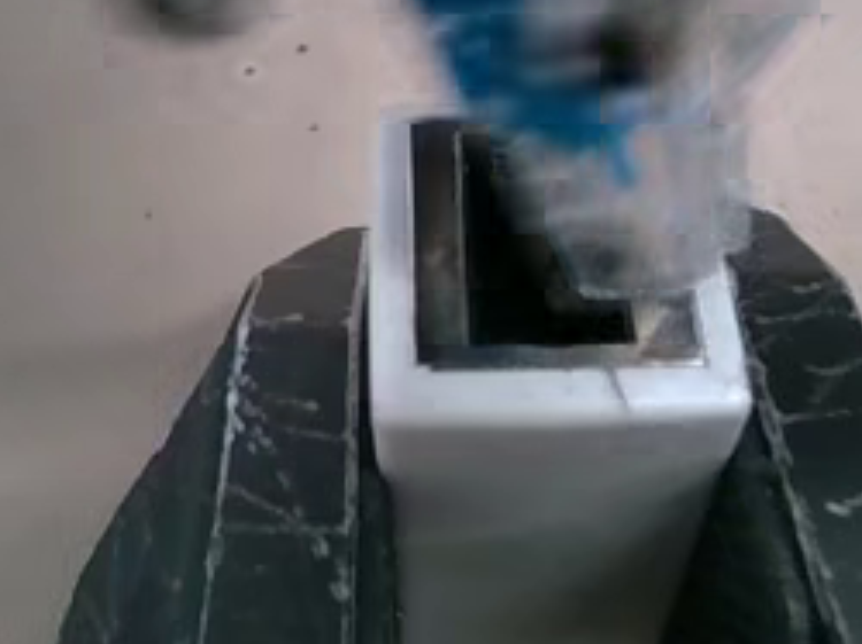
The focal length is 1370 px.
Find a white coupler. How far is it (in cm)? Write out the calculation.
Location: (549, 494)
Opposite edges: (370, 397), (749, 397)
Apparent size = 749 - 370 = 379 px
Real size ~ 1.9 cm
Distance = focal length * real size / apparent size = 1370 * 1.9 / 379 = 6.9 cm
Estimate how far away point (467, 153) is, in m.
0.08
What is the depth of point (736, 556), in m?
0.07
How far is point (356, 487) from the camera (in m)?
0.07
